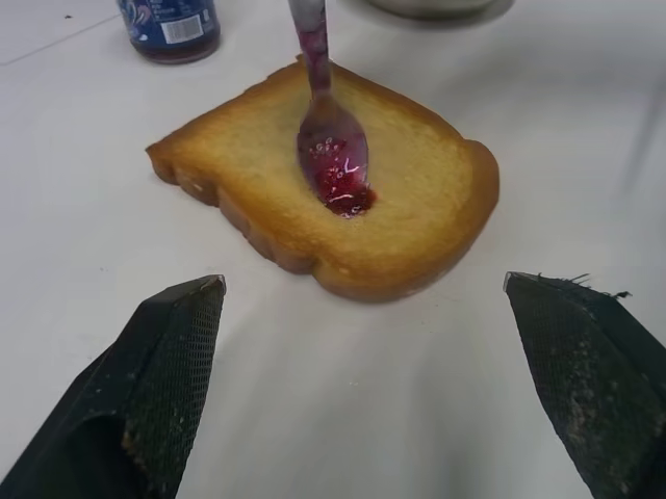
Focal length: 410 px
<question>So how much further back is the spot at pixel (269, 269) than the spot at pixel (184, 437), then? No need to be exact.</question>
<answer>about 9 cm</answer>
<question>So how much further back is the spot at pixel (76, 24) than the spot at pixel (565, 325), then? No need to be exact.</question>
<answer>about 20 cm</answer>
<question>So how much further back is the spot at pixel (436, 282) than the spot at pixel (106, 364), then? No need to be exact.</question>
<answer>about 10 cm</answer>
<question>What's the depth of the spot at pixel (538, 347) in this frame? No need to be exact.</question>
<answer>about 9 cm</answer>
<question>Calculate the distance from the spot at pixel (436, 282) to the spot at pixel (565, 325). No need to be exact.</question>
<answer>about 9 cm</answer>
